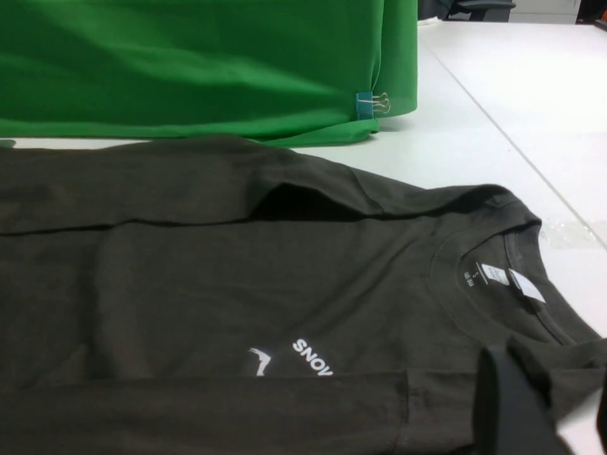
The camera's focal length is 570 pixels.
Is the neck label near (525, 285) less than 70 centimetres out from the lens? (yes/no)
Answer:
yes
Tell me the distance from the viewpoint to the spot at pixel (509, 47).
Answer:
The distance from the camera to the spot at pixel (509, 47) is 108.6 centimetres.
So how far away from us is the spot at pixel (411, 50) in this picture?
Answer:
Relative to the camera, the spot at pixel (411, 50) sits at a depth of 67.0 centimetres.
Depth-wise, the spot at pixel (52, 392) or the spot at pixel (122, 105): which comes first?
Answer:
Of the spot at pixel (52, 392) and the spot at pixel (122, 105), the shallower in depth is the spot at pixel (52, 392).
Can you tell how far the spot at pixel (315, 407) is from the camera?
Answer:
The z-distance from the camera to the spot at pixel (315, 407) is 30.5 centimetres.
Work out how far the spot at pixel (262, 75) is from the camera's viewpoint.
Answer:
In this image, the depth of the spot at pixel (262, 75) is roughly 63.7 centimetres.
